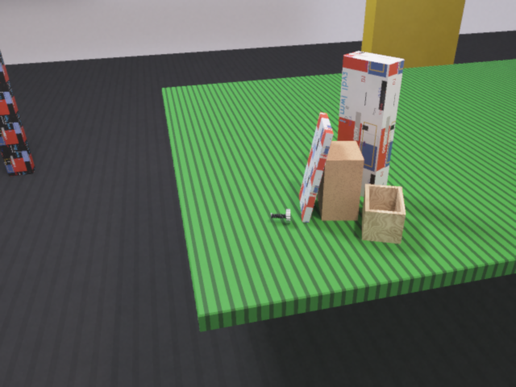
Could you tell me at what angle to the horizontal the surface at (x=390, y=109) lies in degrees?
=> about 90°
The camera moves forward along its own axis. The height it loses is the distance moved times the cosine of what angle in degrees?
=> about 60°
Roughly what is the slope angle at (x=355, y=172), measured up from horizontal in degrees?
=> about 90°
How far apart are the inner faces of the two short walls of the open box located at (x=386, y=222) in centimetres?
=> about 8 cm
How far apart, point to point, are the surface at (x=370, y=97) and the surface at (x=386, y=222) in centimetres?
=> about 21 cm
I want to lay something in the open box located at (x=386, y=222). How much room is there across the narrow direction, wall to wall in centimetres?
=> about 5 cm
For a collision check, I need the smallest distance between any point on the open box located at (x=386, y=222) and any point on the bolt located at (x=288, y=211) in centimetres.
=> about 12 cm
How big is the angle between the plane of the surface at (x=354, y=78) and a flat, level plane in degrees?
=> about 90°
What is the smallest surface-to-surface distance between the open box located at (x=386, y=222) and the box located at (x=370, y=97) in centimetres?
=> about 4 cm
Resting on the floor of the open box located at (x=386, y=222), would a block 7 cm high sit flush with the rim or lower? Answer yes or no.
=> no
